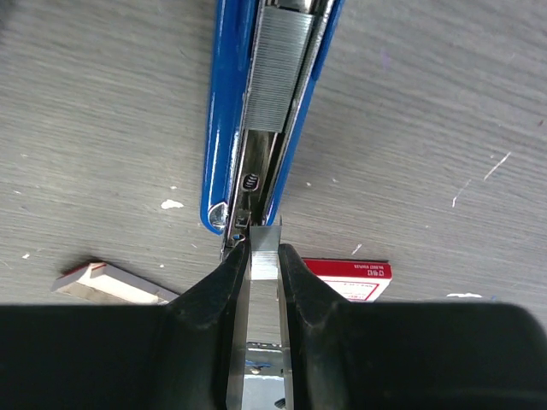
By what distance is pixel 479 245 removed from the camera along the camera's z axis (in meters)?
0.205

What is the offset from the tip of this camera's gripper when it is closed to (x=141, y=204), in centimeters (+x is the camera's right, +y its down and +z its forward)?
(-6.0, -2.0, 1.5)

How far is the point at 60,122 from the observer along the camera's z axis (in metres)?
0.126

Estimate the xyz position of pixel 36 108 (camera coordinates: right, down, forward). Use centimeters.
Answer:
(-8.4, -3.7, 12.1)

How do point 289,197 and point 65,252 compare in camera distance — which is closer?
point 289,197

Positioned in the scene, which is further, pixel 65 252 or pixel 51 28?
pixel 65 252

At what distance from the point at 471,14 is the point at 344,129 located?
5.3 centimetres

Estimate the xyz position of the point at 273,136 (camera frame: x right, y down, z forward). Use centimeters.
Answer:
(0.2, -2.3, 10.7)

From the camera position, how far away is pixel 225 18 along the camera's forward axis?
0.094m

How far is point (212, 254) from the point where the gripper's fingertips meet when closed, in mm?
64

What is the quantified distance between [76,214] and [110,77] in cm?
8.6

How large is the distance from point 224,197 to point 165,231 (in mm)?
64

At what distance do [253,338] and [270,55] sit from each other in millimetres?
294

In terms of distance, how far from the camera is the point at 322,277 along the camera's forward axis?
20.9 cm

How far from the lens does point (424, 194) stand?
166 mm

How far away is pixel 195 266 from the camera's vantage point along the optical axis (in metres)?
0.214

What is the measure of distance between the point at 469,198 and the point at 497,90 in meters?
0.064

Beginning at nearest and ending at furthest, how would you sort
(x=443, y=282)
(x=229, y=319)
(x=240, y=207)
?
(x=229, y=319)
(x=240, y=207)
(x=443, y=282)

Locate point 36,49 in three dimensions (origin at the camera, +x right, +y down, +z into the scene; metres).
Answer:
(-0.073, -0.050, 0.104)

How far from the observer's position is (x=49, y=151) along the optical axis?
0.137 meters

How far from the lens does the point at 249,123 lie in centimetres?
10.2

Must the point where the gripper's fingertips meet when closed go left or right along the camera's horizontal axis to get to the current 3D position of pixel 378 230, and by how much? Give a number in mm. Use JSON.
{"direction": "right", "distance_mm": 64}

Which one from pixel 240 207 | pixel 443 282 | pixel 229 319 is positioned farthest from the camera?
pixel 443 282

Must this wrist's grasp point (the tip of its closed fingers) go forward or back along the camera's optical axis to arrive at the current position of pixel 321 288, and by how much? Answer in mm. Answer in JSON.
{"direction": "back", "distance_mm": 59}

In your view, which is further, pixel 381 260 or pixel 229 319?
pixel 381 260

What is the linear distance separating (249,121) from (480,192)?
0.130 meters

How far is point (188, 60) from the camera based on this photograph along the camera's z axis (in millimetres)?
109
